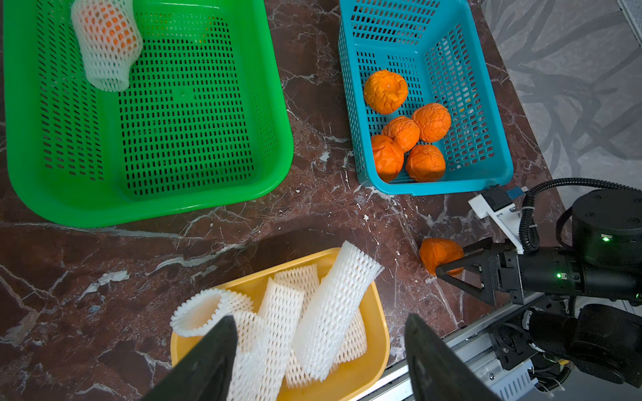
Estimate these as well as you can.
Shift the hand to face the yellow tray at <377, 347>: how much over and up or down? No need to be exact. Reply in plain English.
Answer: In the wrist camera view, aligning the jaws with the yellow tray at <377, 347> takes a move of 77 millimetres right and 212 millimetres down.
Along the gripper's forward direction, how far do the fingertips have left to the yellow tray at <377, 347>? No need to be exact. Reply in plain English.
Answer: The approach depth from the fingertips to the yellow tray at <377, 347> is about 122 millimetres.
